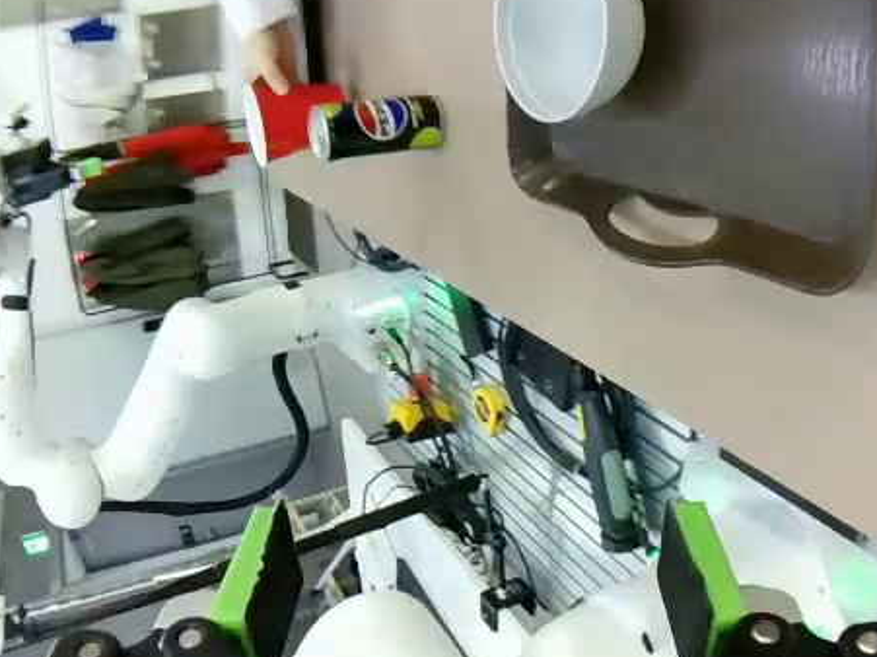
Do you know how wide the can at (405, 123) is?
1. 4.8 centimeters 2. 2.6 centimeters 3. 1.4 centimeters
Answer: 1.
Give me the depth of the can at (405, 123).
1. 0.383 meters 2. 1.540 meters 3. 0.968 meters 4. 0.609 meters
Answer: 4.
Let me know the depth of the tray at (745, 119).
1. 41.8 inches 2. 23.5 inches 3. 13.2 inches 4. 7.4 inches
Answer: 3.
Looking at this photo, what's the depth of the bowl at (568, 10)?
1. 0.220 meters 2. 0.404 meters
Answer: 2.
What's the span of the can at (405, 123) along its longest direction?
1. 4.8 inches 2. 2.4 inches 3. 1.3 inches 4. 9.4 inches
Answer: 1.
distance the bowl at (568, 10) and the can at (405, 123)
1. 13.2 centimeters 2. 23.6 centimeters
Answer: 2.
